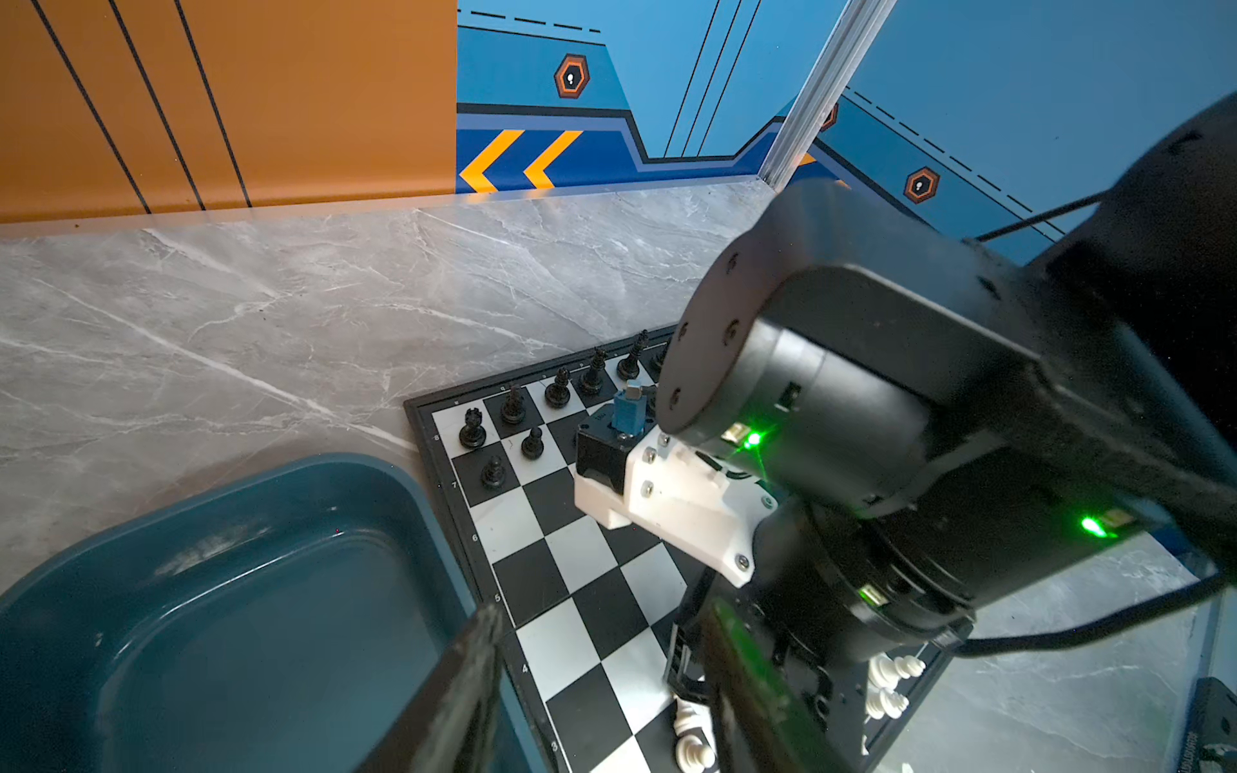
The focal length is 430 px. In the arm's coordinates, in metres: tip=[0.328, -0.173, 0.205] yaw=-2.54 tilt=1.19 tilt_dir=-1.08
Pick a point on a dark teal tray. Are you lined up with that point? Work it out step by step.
Dark teal tray: pixel (200, 603)
Where the gripper would land if lowered vertically: (504, 718)
Error right in the image: about -0.160 m
Error up in the image: about 0.042 m
Image right, in the arm's axes = (cos(yaw), sin(yaw)) = (cos(-2.54), sin(-2.54)) = (-0.824, -0.566)
Image up, in the arm's axes = (-sin(yaw), cos(yaw)) = (0.566, -0.824)
Move = error right * image right + error up * image up = -0.160 * (-0.824, -0.566) + 0.042 * (0.566, -0.824) = (0.156, 0.056) m
Target = tip + move = (0.328, -0.173) + (0.156, 0.056) = (0.484, -0.117) m
Length of the move = sqrt(0.156^2 + 0.056^2) = 0.166 m
Lined up (within 0.02 m)? 0.166 >= 0.02, so no
